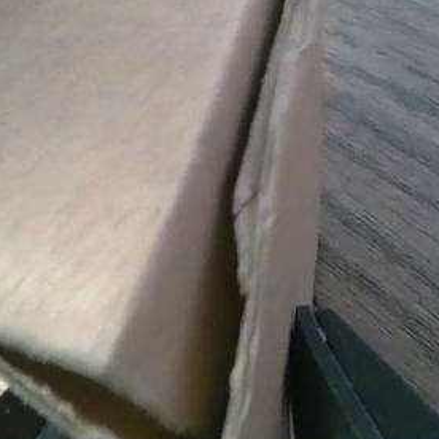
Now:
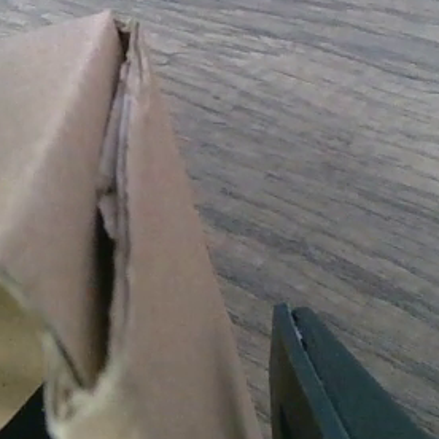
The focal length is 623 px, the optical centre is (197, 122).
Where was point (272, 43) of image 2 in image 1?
out of view
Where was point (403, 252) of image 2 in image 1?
out of view
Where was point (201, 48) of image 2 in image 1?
out of view
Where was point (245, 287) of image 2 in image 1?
[422, 161]
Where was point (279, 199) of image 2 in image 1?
out of view
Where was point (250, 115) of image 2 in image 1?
out of view
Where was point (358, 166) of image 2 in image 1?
out of view
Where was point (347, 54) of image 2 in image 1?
out of view
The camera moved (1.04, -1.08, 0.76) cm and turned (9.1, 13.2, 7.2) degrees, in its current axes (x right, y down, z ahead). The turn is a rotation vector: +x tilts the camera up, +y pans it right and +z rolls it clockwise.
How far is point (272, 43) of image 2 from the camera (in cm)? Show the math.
Match in image 1: out of view, so can't triangulate
Depth by eye ≈ 20.7 cm
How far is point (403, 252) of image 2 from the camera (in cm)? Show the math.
Match in image 1: out of view, so can't triangulate
Depth by eye ≈ 15.2 cm
